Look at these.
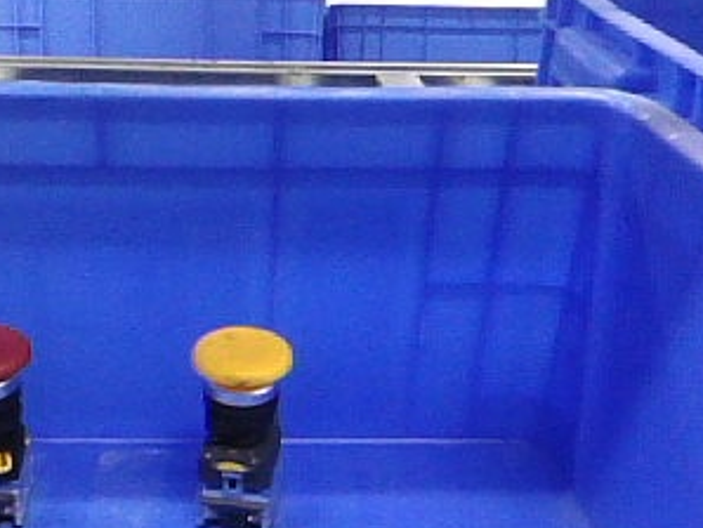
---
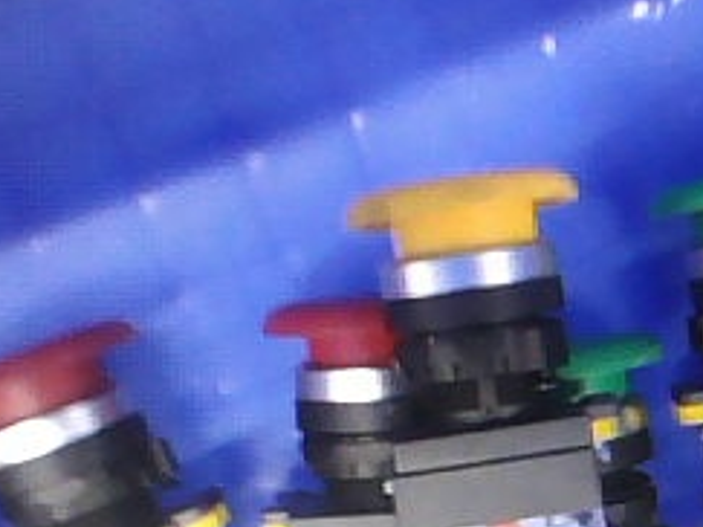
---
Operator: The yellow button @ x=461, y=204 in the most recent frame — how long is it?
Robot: Roughly 33 mm
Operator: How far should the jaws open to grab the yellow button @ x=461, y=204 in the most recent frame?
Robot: Roughly 12 mm
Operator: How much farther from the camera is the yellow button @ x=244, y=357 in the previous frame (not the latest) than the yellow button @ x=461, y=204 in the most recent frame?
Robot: 195 mm
